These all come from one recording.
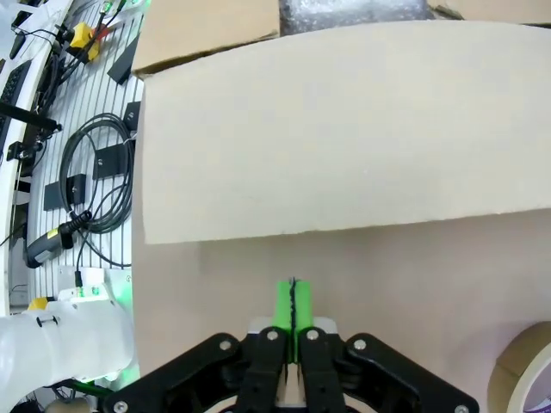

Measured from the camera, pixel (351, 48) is 16.7 cm away.
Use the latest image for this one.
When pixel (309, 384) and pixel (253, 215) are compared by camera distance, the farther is pixel (253, 215).
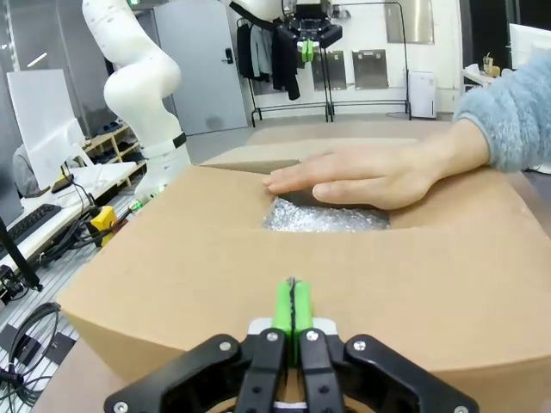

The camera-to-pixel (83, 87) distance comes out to 254.7 cm.
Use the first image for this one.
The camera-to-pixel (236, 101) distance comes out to 18.5 cm.
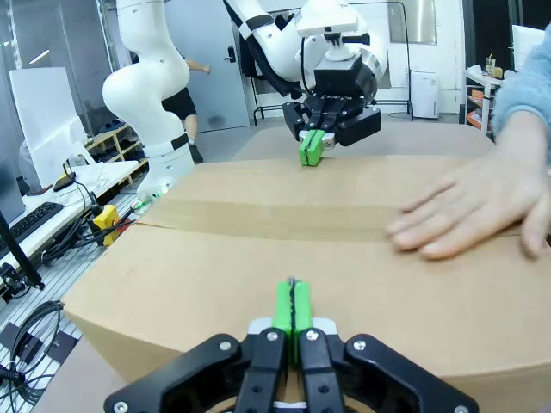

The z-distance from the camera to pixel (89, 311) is 16.4 cm.
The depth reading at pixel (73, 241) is 67.5 cm.
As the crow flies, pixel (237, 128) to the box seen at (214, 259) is 404.9 cm.
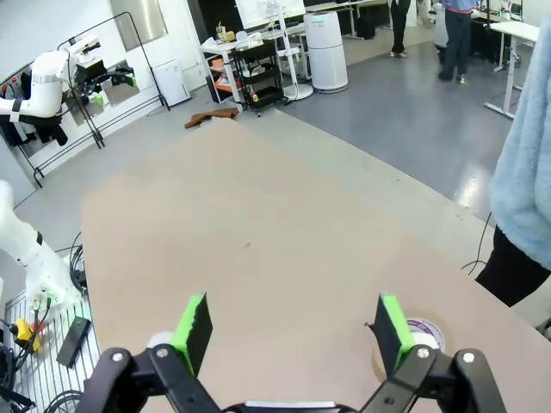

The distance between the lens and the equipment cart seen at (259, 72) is 282.4 cm.
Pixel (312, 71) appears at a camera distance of 304.0 cm.
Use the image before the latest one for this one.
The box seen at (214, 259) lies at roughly 19.7 cm from the camera.
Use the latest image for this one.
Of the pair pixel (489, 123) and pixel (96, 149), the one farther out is pixel (96, 149).
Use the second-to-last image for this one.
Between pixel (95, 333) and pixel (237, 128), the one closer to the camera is pixel (95, 333).
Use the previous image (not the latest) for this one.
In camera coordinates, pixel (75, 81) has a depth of 241.2 cm.
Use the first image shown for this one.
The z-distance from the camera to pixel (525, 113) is 13.3 cm.
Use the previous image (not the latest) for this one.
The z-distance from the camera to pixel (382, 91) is 348.2 cm.
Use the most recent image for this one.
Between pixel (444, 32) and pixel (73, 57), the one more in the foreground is pixel (73, 57).
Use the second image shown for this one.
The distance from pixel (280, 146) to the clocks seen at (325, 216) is 16.7 cm.
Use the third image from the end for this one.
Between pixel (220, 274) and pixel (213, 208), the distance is 10.7 cm.
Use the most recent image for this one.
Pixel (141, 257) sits 62.1 cm from the camera.
